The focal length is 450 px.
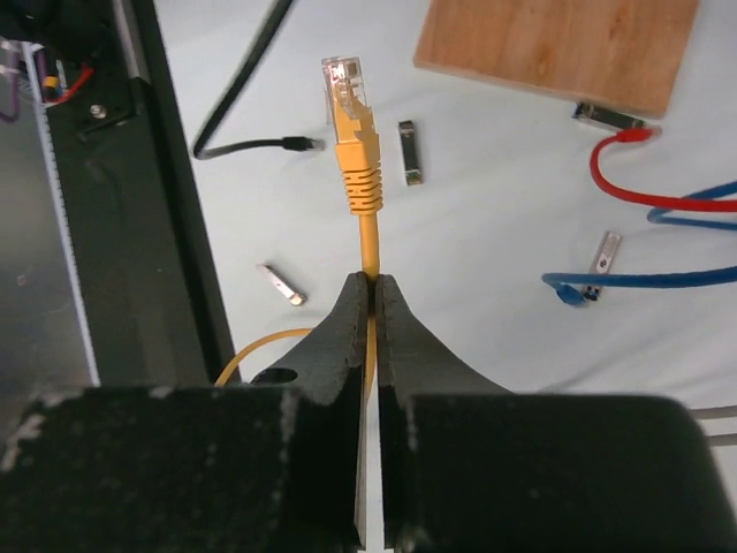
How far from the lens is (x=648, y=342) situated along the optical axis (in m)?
0.382

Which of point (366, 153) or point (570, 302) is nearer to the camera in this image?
point (366, 153)

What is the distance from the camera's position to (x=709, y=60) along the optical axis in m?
0.402

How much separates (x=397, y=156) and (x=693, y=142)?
25.6cm

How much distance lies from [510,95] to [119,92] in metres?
0.403

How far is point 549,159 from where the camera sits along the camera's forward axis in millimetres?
417

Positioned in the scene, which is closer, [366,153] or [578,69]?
[366,153]

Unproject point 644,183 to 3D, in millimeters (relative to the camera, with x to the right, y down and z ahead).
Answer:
(219, -77, 400)

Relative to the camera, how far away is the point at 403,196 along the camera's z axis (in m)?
0.434

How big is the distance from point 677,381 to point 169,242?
0.479m

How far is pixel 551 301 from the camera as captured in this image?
39.9 centimetres

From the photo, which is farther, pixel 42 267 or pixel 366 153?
pixel 42 267

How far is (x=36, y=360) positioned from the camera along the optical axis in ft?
1.521

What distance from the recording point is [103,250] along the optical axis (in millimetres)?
464

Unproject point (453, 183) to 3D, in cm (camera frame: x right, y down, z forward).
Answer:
(5.7, -8.3, 42.8)

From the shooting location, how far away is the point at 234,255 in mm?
452

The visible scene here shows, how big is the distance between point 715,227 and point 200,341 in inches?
18.34

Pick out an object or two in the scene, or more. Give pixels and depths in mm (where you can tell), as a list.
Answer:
- plug (349, 91): 131 mm
- yellow cable (367, 243)
- wooden board (553, 46): 412 mm
